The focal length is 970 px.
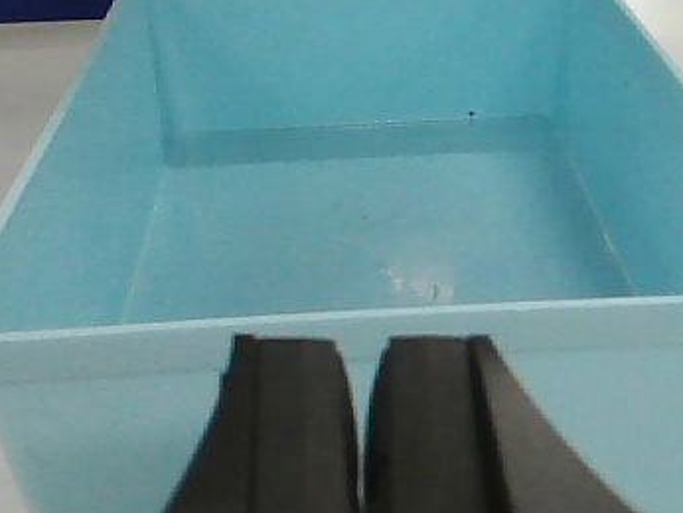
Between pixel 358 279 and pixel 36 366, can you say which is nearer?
pixel 36 366

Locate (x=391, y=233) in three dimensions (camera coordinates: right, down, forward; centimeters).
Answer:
(2.4, -1.1, 47.5)

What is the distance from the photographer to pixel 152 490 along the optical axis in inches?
11.83

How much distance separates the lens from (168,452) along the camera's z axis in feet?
0.953

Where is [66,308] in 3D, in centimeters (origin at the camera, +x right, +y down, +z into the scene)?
(-9.9, 1.8, 36.2)

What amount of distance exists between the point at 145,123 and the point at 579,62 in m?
0.228

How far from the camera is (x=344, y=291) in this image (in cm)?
44.0

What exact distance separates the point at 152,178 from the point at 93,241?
113mm

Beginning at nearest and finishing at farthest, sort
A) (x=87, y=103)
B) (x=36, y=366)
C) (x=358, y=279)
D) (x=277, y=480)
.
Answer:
(x=277, y=480)
(x=36, y=366)
(x=87, y=103)
(x=358, y=279)

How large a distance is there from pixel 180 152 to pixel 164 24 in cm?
7.2

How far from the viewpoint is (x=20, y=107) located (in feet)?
2.006

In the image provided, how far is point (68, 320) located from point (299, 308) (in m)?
0.106

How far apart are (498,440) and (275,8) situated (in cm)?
46.7

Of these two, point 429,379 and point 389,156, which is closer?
point 429,379

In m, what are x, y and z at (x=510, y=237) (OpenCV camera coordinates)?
(0.081, -0.009, 0.465)

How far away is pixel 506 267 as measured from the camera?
447mm

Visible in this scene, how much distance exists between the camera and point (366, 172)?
521 mm

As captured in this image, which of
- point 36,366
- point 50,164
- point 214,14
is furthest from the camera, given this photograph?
point 214,14

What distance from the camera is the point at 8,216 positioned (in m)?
0.314

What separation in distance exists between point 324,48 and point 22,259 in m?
0.265

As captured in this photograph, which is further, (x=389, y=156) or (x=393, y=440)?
(x=389, y=156)

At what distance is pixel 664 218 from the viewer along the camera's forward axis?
0.390 meters

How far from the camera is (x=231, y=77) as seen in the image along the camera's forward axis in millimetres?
550
